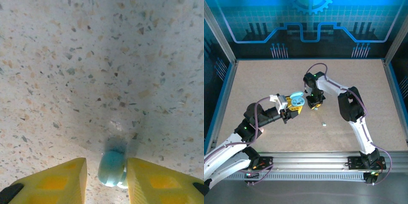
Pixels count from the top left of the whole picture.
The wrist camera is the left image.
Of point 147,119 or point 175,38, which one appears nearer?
point 175,38

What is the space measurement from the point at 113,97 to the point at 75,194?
1.74 inches

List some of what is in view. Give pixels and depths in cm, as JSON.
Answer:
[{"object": "speckled tan tabletop", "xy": [95, 63], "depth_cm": 7.3}]

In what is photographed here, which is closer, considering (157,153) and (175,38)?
(175,38)

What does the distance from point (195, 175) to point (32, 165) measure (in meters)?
0.108

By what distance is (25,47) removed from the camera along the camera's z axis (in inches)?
2.93

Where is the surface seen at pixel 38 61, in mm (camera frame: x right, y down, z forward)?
(-29, -19, 77)

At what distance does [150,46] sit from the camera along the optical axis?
6.6 cm

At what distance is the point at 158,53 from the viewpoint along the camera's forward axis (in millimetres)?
67

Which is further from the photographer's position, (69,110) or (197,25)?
(69,110)

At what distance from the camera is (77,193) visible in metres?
0.066

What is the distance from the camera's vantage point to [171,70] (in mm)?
69

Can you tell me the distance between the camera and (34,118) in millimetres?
95

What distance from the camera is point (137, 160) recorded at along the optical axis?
0.272 ft

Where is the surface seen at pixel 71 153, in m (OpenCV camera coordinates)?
(-0.019, 0.033, 0.105)

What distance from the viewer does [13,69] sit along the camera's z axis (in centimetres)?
8.1

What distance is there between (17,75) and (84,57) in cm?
3.6

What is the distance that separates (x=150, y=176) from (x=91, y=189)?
68mm
